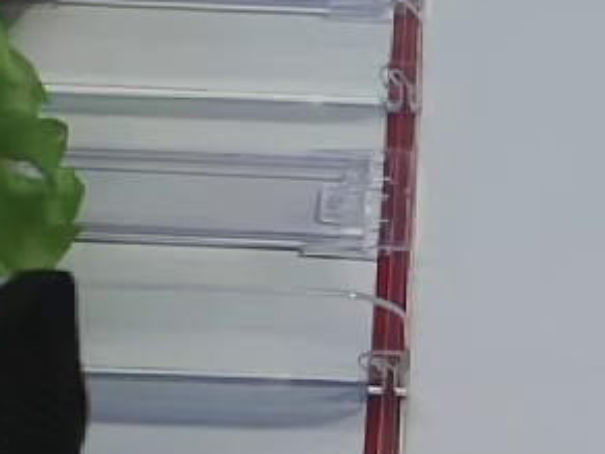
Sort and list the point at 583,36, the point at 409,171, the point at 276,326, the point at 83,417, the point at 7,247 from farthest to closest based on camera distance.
the point at 583,36
the point at 409,171
the point at 276,326
the point at 7,247
the point at 83,417

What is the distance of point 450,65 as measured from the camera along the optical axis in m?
0.373

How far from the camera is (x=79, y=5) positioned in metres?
0.399

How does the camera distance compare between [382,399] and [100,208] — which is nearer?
[382,399]

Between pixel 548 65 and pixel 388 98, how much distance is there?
0.205ft

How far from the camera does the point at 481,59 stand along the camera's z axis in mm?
373

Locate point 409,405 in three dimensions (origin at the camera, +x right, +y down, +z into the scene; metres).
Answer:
(0.032, 0.053, 0.307)

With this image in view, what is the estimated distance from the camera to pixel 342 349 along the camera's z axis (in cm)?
31.7

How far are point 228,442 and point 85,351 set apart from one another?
54 millimetres

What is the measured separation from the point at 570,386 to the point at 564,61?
129 mm

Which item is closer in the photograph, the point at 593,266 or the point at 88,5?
the point at 593,266

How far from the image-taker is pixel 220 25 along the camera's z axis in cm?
38.9

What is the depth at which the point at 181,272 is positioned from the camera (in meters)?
0.335

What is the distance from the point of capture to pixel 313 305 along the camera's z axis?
0.326 metres

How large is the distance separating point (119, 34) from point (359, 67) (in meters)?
0.093

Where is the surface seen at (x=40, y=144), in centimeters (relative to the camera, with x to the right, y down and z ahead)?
(-6.7, -2.2, 27.0)

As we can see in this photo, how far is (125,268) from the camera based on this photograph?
33.7cm
